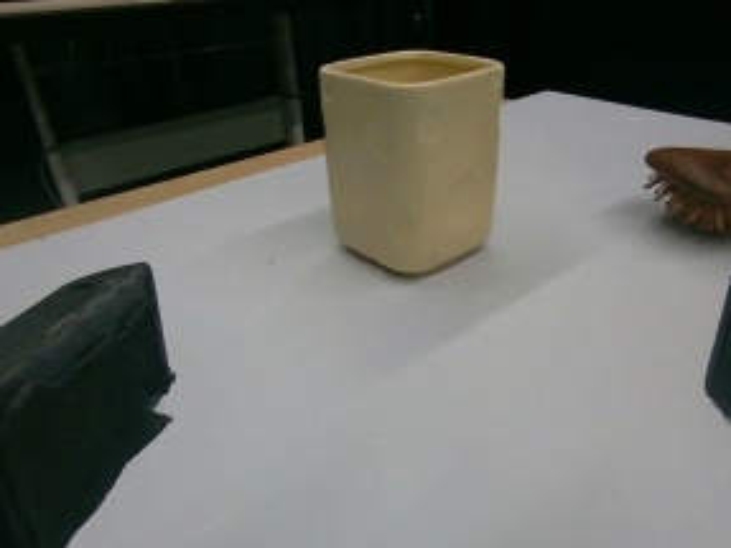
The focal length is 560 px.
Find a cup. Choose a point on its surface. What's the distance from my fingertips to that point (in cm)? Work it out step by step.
Where the fingertips would meet: at (446, 316), depth ~ 11.2 cm
Cup: at (411, 100), depth ~ 26.5 cm
Ahead = object depth - fingertip depth = 26.5 - 11.2 = 15.3 cm
Right of the fingertips ~ -0.3 cm
Down from the fingertips ~ -10.1 cm
Distance = sqrt(ahead**2 + right**2 + down**2) = sqrt(15.3**2 + (-0.3)**2 + (-10.1)**2) = 18.3 cm
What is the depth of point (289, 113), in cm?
184.5
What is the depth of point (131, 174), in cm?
165.9
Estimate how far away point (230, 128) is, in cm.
179.2
